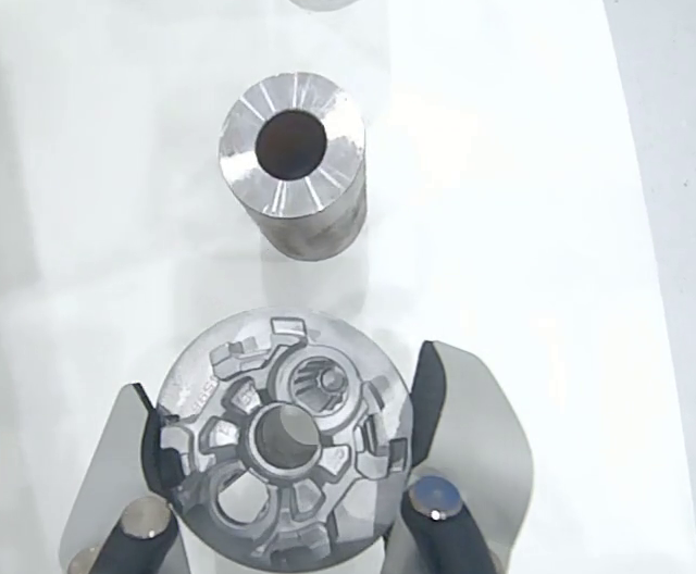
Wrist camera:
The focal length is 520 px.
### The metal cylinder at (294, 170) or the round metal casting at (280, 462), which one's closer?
the round metal casting

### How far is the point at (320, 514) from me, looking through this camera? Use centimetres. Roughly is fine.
about 10 centimetres

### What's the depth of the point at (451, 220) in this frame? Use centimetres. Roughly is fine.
about 19 centimetres

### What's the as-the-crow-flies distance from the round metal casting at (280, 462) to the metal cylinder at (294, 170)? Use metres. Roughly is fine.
about 0.08 metres

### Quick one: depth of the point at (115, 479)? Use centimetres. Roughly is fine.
about 9 centimetres

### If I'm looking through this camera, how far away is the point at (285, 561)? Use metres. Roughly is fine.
about 0.10 metres

